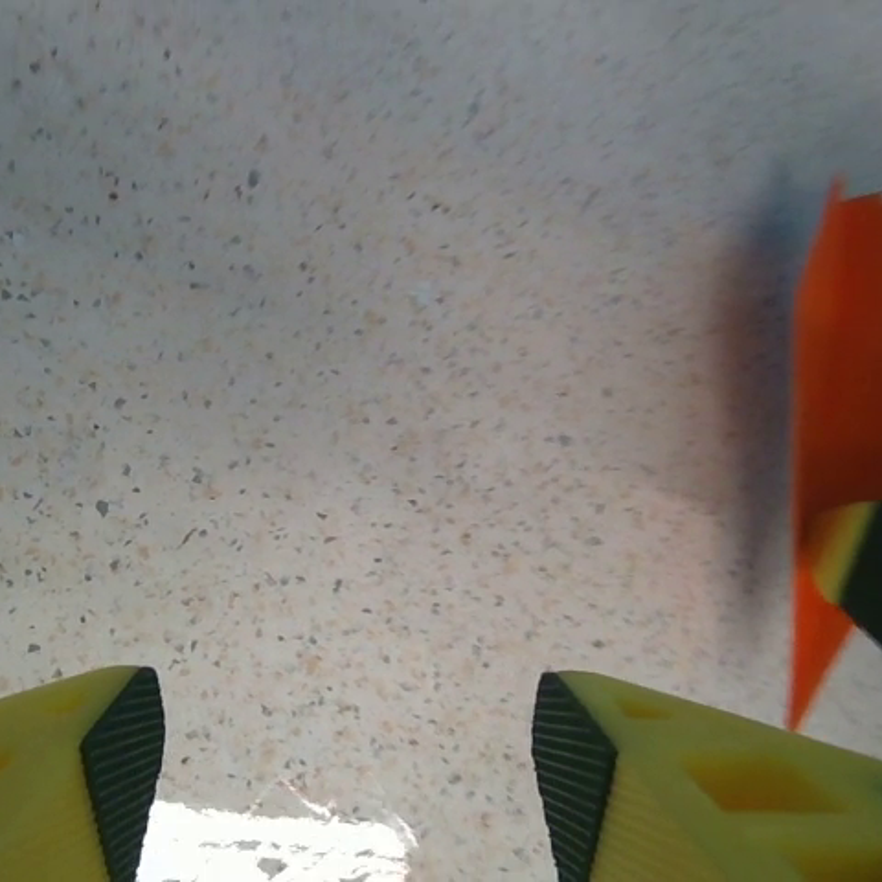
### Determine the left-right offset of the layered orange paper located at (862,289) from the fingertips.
19.5 centimeters right

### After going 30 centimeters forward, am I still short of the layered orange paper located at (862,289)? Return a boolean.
false

